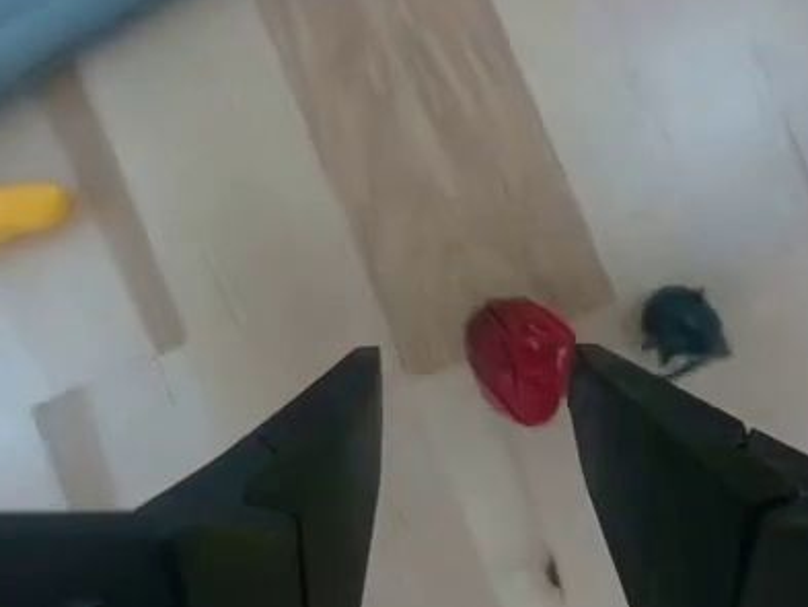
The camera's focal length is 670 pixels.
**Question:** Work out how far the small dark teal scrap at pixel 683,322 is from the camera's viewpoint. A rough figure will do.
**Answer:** ~0.13 m

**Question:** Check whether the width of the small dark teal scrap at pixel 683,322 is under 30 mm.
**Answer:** yes

